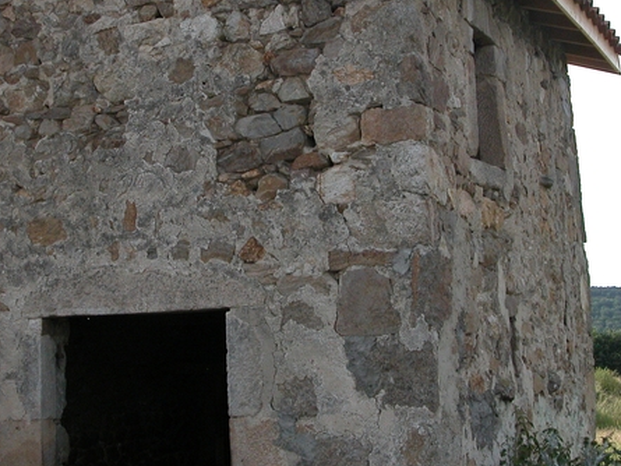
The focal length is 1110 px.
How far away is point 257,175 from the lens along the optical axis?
20.1ft

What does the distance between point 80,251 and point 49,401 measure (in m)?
0.92

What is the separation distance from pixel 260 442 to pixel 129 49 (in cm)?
244

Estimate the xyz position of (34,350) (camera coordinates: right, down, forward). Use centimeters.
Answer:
(-164, 70, 653)

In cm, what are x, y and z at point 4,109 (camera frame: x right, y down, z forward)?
(-190, -77, 679)

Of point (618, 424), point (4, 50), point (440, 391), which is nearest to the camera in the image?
point (440, 391)

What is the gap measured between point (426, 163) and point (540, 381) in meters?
2.31

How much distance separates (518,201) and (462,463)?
2173 mm

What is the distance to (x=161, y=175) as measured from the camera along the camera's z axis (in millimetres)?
6354

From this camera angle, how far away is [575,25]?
8.14 m

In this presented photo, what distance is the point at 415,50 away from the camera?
589 centimetres

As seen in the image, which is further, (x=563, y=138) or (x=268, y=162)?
(x=563, y=138)

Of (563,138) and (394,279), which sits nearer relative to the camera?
(394,279)

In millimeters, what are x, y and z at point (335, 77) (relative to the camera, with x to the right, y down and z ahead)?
(136, -842, 5992)

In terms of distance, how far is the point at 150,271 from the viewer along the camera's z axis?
630cm

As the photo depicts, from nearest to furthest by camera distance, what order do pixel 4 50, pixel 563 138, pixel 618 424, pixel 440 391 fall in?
pixel 440 391
pixel 4 50
pixel 563 138
pixel 618 424

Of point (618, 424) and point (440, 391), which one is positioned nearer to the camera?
point (440, 391)

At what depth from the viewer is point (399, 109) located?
583 centimetres

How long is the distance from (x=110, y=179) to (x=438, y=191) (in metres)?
1.93

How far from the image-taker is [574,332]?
8.48 metres

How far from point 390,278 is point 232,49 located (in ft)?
5.30

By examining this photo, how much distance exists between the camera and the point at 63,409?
676cm

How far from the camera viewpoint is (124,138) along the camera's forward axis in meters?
6.48
